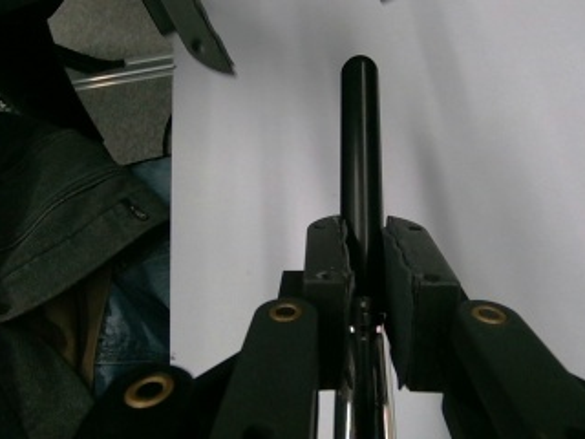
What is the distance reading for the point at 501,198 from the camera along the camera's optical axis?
214 mm

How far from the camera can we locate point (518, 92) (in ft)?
0.786

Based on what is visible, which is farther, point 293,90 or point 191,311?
point 293,90

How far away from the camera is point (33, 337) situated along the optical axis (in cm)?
28.5

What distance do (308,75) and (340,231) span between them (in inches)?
8.35

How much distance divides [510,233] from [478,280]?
0.109 feet

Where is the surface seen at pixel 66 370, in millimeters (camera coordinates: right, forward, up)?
(-156, 287, -105)

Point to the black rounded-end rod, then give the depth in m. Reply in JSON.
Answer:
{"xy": [361, 145], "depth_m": 0.093}

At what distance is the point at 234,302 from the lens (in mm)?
218

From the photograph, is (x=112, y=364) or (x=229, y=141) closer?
(x=229, y=141)

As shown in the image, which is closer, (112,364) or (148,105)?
(112,364)

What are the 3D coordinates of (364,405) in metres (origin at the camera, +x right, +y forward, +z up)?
(0.014, 0.077, -0.037)

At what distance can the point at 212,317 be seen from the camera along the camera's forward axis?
8.55 inches

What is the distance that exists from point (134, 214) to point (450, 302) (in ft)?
0.984

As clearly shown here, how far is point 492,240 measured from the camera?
0.205 metres

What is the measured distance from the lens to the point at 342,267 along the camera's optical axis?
0.243 ft

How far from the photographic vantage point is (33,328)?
11.38 inches

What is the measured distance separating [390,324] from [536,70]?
0.244 m
